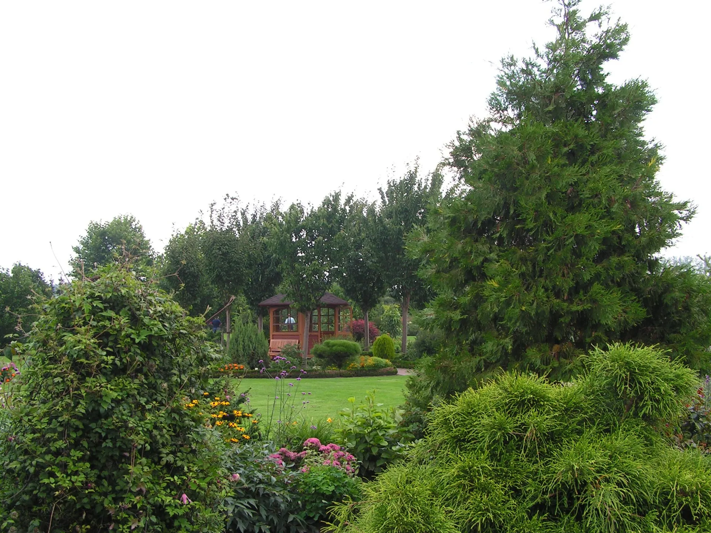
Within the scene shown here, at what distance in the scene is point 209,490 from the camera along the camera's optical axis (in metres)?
3.07

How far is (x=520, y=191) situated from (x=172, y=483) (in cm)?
324

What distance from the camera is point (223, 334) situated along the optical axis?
96.4ft

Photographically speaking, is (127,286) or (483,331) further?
(483,331)

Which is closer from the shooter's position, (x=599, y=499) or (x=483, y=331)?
(x=599, y=499)

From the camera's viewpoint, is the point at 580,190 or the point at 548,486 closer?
the point at 548,486

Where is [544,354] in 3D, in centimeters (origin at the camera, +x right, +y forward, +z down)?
(142, 406, 66)

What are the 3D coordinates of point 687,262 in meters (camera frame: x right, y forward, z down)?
(2.75, 4.47, -0.03)

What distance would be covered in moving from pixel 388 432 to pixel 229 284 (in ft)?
73.6

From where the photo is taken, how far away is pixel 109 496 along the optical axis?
2721mm

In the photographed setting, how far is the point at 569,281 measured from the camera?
4041 mm

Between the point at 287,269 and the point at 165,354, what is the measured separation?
20.5 metres

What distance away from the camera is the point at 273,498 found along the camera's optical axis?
13.9 ft

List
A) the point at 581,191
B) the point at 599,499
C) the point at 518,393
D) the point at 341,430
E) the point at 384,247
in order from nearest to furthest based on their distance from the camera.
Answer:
the point at 599,499 → the point at 518,393 → the point at 581,191 → the point at 341,430 → the point at 384,247

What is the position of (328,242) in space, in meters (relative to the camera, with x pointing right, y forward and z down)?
(-1.15, 23.58, -1.04)

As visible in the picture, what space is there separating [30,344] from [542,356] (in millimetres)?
3372

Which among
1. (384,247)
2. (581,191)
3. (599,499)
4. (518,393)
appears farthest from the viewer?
(384,247)

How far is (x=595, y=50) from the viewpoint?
15.6ft

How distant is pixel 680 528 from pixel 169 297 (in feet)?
8.92

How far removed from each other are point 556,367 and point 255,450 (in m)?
2.63

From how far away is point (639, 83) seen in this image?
458cm

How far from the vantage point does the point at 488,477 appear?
2.21 meters

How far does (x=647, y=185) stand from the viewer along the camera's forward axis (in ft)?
14.3
